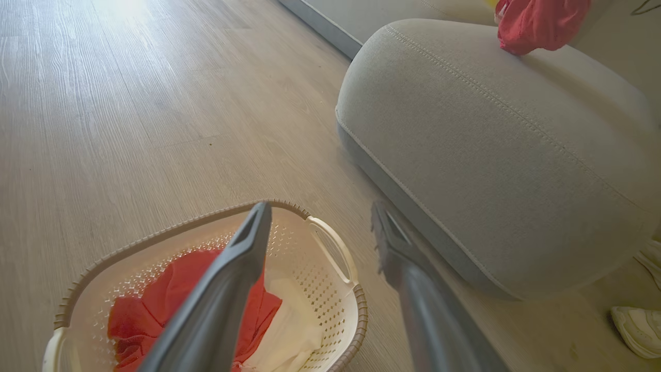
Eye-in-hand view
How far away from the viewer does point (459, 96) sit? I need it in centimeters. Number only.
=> 40
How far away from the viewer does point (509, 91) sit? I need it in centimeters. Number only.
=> 37
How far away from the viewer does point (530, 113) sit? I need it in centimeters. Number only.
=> 35
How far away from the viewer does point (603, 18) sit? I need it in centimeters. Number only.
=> 118
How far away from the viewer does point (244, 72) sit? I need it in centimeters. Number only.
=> 86
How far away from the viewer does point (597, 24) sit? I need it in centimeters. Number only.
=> 122
